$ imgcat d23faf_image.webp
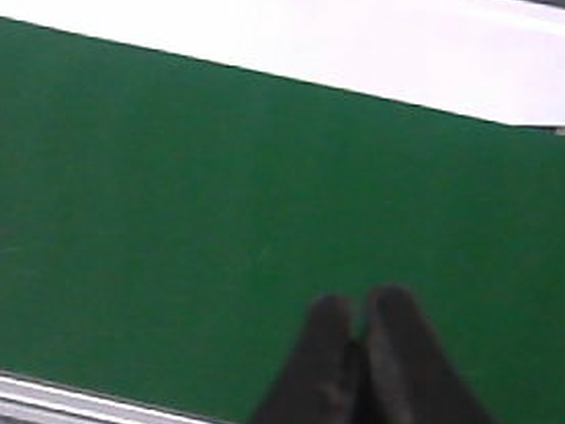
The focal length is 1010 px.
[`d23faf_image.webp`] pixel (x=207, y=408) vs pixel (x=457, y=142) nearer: Pixel (x=207, y=408).
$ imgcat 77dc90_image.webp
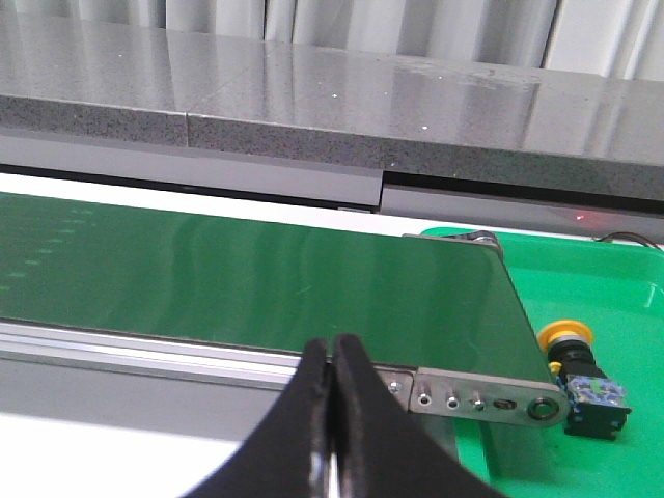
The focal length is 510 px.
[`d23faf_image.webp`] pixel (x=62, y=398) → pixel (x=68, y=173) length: 3.3 inches.
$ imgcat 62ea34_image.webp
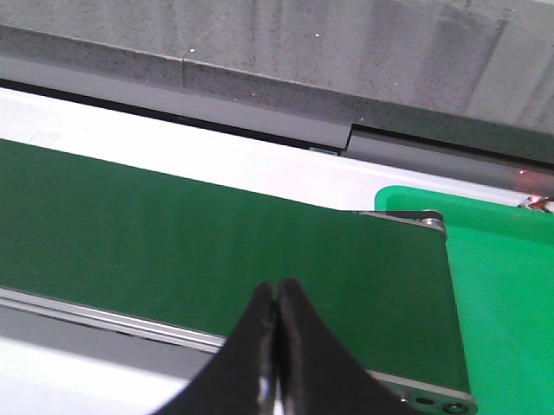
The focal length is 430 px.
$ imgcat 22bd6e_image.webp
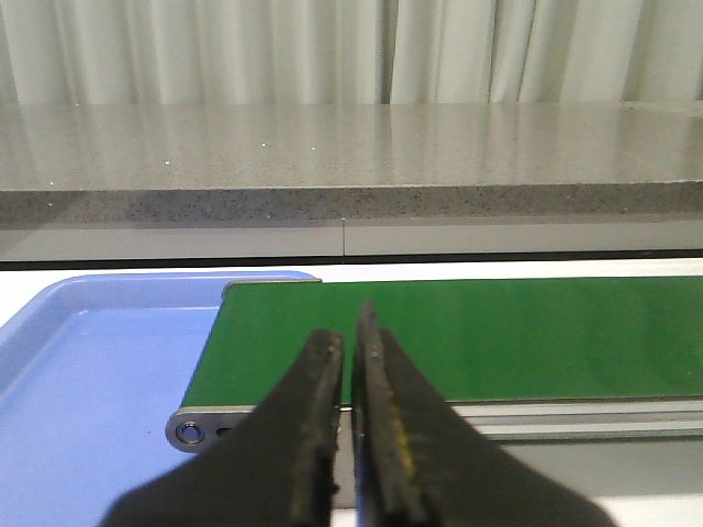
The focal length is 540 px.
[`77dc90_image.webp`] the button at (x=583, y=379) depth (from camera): 13.0 inches.
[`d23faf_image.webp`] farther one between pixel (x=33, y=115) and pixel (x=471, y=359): Pixel (x=33, y=115).
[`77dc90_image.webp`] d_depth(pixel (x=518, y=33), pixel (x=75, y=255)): 29.0 inches.
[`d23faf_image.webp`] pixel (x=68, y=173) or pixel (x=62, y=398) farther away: Pixel (x=68, y=173).
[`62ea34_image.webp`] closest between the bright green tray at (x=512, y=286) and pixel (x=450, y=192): The bright green tray at (x=512, y=286).
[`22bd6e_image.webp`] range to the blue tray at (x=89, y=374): 17.2 inches.
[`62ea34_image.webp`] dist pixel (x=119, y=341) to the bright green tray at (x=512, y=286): 14.7 inches.
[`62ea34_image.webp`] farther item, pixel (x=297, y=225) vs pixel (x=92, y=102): Pixel (x=92, y=102).
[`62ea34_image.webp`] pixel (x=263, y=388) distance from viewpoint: 2.6 inches.
